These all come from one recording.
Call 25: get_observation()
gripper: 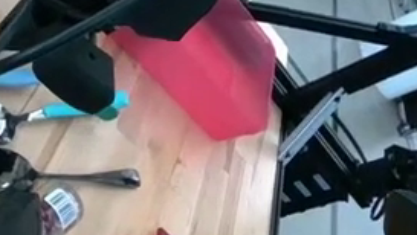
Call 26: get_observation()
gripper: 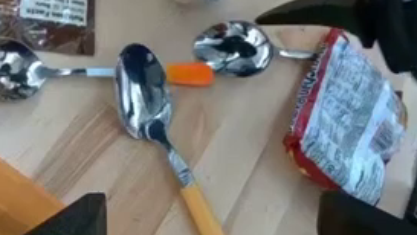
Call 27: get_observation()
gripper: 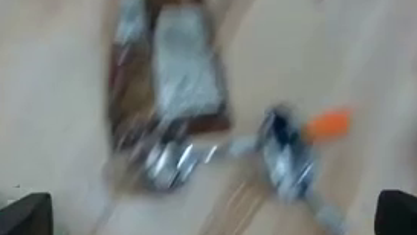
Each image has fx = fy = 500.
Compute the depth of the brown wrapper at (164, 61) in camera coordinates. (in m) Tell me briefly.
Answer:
Looks like 0.291 metres.
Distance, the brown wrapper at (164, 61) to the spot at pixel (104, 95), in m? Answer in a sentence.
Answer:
They're about 0.040 metres apart.
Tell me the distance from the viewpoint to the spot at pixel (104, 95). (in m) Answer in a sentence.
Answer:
It's roughly 0.284 metres from the lens.
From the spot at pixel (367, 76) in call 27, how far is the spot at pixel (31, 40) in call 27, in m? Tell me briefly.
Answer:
Estimated: 0.234 metres.
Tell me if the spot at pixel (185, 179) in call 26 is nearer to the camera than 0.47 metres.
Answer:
Yes
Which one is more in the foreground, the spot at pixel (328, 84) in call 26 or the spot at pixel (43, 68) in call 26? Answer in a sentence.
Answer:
Pretty sure it's the spot at pixel (43, 68) in call 26.
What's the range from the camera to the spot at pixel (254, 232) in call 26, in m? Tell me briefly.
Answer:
Maybe 0.366 metres.
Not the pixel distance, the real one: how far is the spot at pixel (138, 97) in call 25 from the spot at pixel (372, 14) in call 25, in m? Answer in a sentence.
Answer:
They're about 4.527 metres apart.
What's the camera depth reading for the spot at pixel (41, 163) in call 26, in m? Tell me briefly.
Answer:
0.269 metres from the camera.
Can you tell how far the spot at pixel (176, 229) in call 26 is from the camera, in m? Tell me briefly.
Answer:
Somewhere near 0.323 metres.
